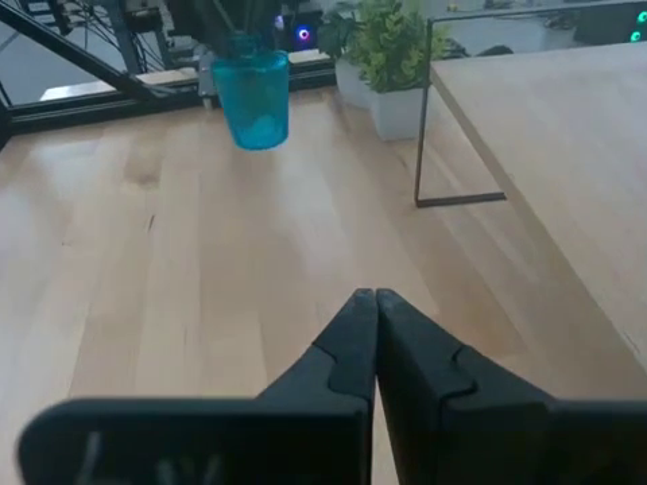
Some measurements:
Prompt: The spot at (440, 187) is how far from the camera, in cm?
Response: Roughly 46.8 cm.

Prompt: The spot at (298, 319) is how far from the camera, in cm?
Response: Roughly 34.7 cm.

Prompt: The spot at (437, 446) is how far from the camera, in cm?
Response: Roughly 6.2 cm.

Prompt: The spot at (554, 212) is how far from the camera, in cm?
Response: Roughly 19.7 cm.

